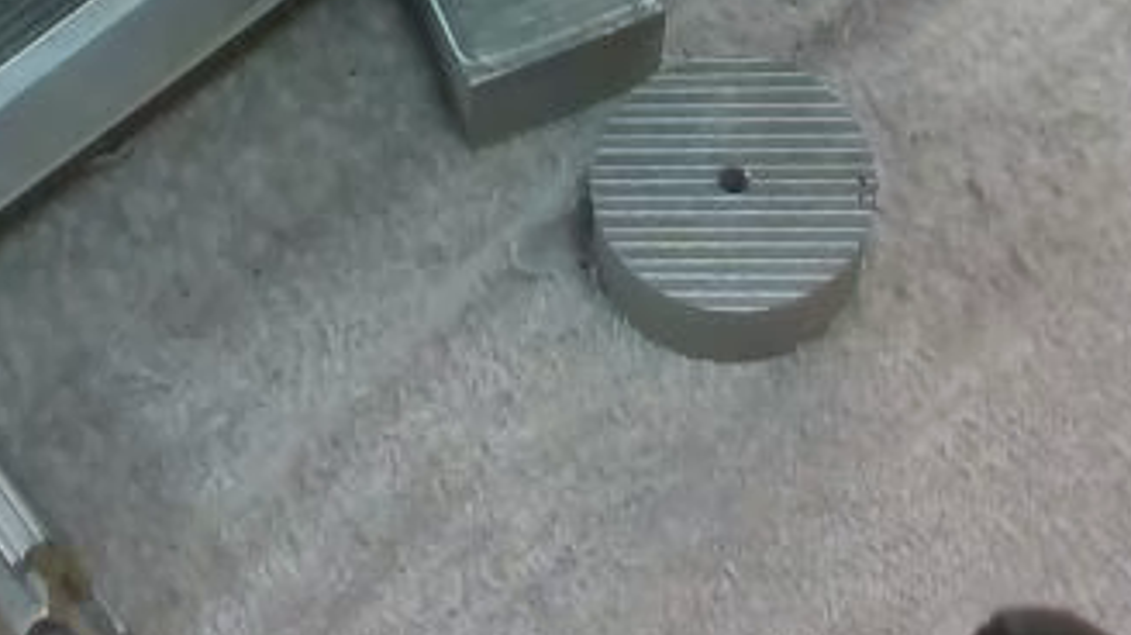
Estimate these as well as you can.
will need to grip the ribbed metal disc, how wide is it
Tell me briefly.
From the image, the width of the ribbed metal disc is estimated at 4.8 cm.

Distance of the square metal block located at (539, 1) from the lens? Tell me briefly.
From the lens, the square metal block located at (539, 1) is about 39.0 cm away.

